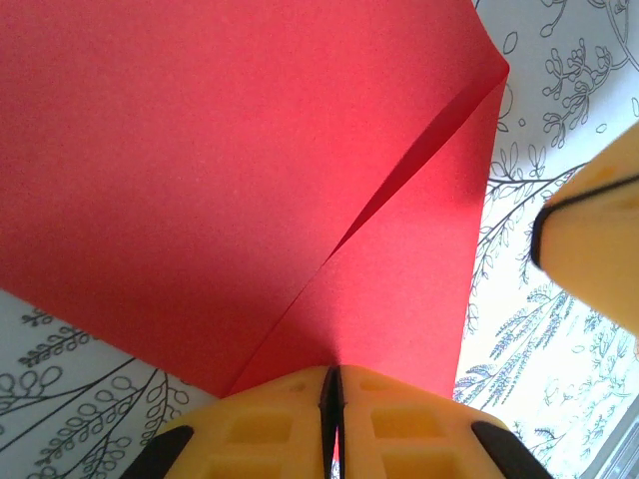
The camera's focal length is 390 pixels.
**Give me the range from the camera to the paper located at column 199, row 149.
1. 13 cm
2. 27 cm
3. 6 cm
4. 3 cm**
3. 6 cm

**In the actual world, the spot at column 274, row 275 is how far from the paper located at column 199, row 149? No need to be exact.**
3 cm

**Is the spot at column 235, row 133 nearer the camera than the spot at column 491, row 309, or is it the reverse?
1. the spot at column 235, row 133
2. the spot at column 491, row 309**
1. the spot at column 235, row 133

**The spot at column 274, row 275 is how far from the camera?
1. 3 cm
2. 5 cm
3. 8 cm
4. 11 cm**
3. 8 cm

